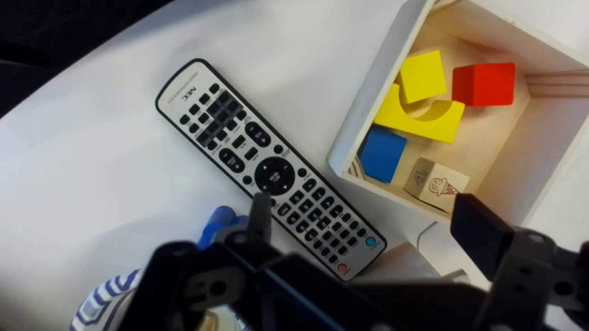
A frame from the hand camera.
the depth at the yellow square block at (423, 75), in cm? Answer in JSON.
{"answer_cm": 23.3}
Give the 3D distance separating the yellow arch-shaped block at (420, 124) and the blue block at (381, 154). Use cm. Answer in JSON.
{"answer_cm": 3.6}
For this image, determine the depth of the long silver-grey remote control at (272, 172). Use cm. Answer in JSON.
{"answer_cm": 24.3}
Measure how far the yellow square block at (423, 75) and the red block at (487, 85) are from each other. Use cm. Answer in JSON.
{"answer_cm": 4.9}
Checking: how far is the yellow arch-shaped block at (420, 124) from my camera right now, in cm? Answer in JSON.
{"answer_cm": 24.0}
Can you measure point (102, 208) to the long silver-grey remote control at (272, 172), in cm? Answer in JSON.
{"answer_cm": 13.9}
